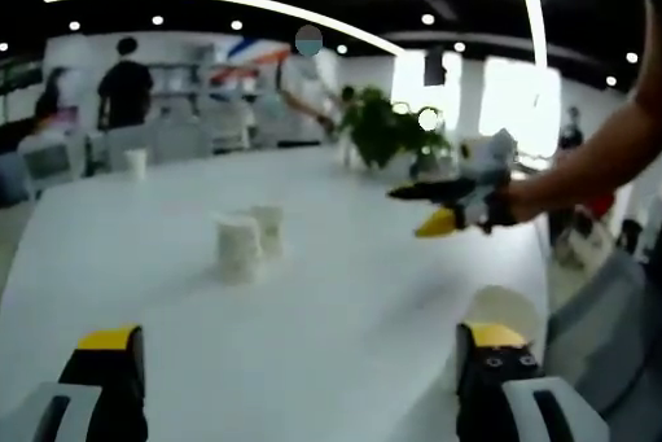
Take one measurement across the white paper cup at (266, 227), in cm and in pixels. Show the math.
Real size ≈ 7.7 cm
Edge pixels: (266, 205), (266, 255)
Size in pixels = 255 − 205 = 50 px
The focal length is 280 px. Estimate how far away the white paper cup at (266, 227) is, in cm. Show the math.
Distance = focal length × real size ÷ size in pixels = 280 × 7.7 ÷ 50 = 43.1 cm
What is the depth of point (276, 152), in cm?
127.6
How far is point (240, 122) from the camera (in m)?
2.929
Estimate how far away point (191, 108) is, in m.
4.669
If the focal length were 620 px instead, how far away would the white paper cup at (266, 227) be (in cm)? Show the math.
Distance = focal length × real size ÷ size in pixels = 620 × 7.7 ÷ 50 = 95.5 cm
